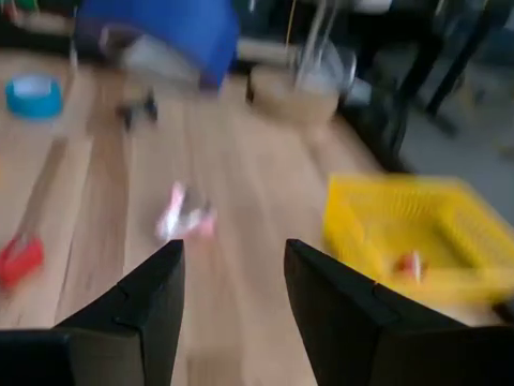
If a rail moved the gripper sideways until it reached the blue tape roll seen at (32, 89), would it carry the gripper right or left in the camera image? Left.
Pulling the blue tape roll to centre it in the picture: is the leading edge its left or right side? Right.
